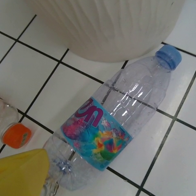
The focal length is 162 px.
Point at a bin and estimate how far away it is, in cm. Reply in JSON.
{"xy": [110, 24], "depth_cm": 16.0}
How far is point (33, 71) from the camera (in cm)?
26.5
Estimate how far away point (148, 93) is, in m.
0.188
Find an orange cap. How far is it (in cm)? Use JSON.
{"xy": [17, 136], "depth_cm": 20.9}
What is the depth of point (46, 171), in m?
0.092
